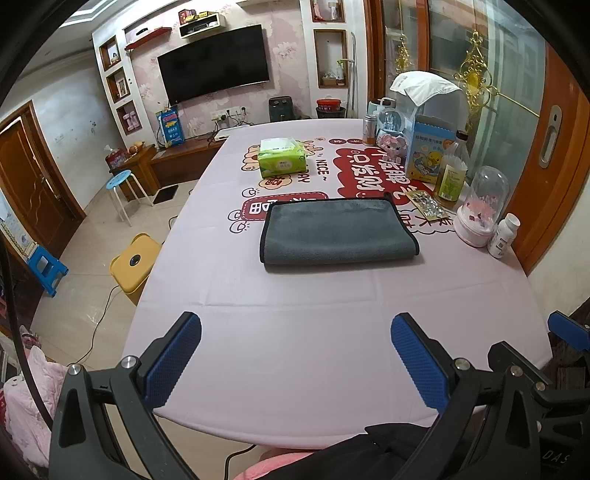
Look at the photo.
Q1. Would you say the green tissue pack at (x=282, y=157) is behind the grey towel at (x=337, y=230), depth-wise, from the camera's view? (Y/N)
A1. Y

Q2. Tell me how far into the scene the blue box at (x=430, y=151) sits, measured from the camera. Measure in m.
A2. 0.495m from the camera.

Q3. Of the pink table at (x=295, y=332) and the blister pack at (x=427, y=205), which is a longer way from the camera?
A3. The blister pack lies farther out.

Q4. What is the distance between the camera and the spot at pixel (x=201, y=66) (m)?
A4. 1.547m or so.

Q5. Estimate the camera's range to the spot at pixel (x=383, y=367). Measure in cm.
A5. 28.3cm from the camera.

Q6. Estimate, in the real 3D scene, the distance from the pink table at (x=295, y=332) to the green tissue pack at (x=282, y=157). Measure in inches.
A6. About 18.4in apart.

